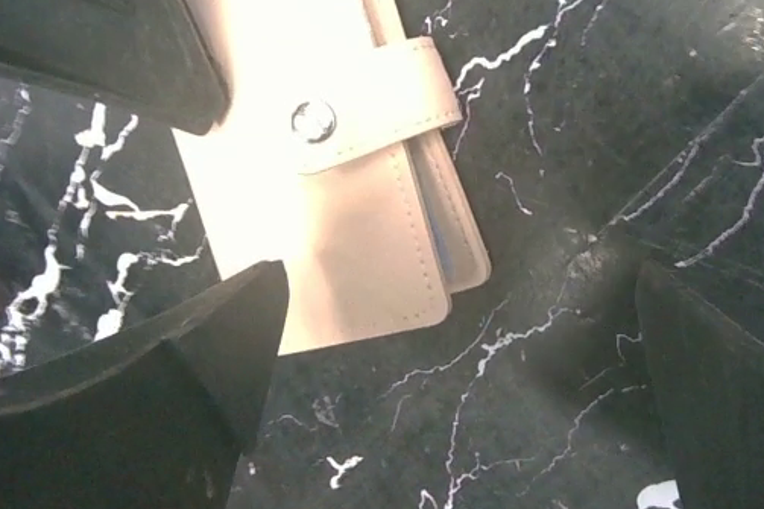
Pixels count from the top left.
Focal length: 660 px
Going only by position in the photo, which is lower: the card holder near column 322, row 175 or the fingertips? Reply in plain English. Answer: In the photo, the fingertips appear lower than the card holder near column 322, row 175.
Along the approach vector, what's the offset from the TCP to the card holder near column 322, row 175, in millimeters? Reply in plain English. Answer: Approximately 26 mm.
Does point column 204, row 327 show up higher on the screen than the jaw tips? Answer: No.
